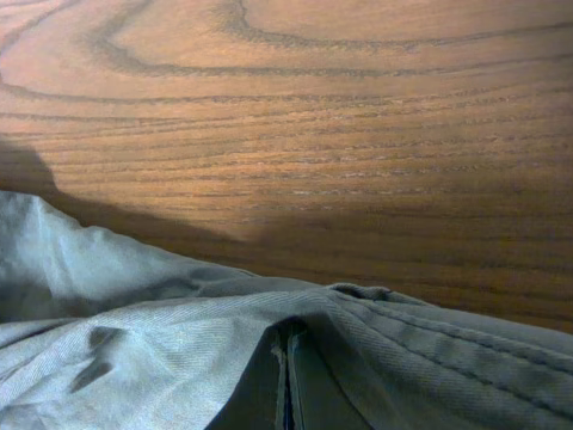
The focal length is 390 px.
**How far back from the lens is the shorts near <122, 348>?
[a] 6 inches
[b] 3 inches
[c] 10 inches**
[a] 6 inches

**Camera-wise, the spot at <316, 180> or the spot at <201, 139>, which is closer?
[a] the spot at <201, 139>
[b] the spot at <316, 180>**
[b] the spot at <316, 180>

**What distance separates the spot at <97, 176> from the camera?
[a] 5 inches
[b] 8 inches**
[b] 8 inches

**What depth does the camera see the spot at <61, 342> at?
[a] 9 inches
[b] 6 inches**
[b] 6 inches

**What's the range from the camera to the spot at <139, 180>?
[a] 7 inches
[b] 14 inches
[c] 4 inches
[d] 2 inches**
[a] 7 inches

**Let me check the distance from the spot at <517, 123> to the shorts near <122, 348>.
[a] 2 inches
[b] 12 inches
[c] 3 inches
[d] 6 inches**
[d] 6 inches

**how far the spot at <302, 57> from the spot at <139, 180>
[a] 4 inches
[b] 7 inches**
[a] 4 inches

